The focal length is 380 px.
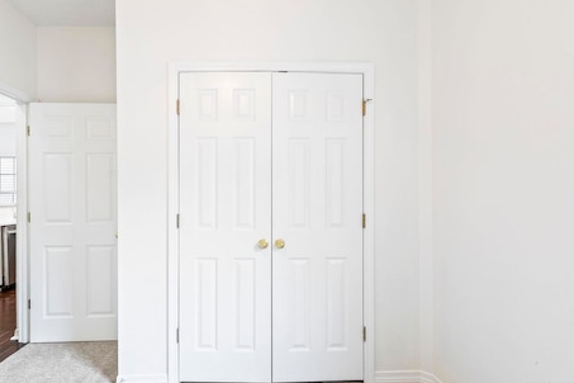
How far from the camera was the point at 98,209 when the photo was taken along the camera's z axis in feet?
10.1

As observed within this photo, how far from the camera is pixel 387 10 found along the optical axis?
8.47 ft

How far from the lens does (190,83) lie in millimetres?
2411

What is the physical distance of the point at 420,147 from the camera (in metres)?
2.61

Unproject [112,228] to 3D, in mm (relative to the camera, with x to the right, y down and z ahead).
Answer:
(-1498, 320, 3090)

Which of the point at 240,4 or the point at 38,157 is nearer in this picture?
the point at 240,4

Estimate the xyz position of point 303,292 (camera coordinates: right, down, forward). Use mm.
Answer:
(99, 663, 2505)

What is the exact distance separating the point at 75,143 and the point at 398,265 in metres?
2.71

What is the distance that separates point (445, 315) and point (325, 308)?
727 millimetres

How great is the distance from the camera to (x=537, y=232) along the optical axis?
1722 millimetres

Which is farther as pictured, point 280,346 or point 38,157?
point 38,157

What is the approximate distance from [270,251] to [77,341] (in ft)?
6.45

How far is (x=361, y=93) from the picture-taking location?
2563 mm

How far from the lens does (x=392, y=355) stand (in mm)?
2575

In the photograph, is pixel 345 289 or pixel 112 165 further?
pixel 112 165

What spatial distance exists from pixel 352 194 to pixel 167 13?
168 centimetres

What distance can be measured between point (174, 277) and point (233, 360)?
0.67m

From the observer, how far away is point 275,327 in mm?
2471

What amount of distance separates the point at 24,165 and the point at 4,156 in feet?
12.1

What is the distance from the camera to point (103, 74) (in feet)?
10.5

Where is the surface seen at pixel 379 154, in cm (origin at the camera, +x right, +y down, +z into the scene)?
(60, -24, 257)
